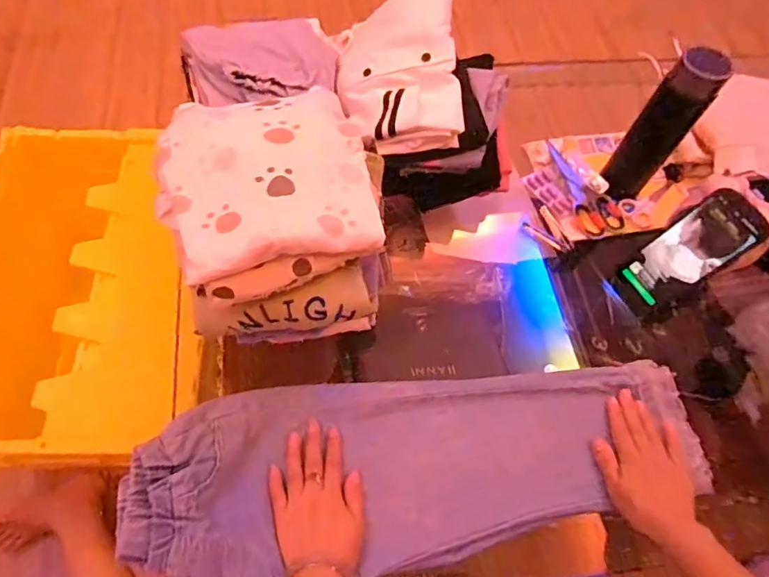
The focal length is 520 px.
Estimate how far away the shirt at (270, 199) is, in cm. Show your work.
Opposite edges: (156, 202), (366, 161)
Actual size: about 19.3 cm
Size in pixels = sqrt((366 - 156)^2 + (202 - 161)^2) = 214 px
Distance from the camera = focal length * actual size / size in pixels = 520 * 19.3 / 214 = 46.9 cm
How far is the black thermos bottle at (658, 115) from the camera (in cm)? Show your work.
Opposite edges: (719, 50), (607, 196)
Actual size: about 24.3 cm
Size in pixels = sqrt((719 - 607)^2 + (196 - 50)^2) = 184 px
Distance from the camera = focal length * actual size / size in pixels = 520 * 24.3 / 184 = 68.7 cm
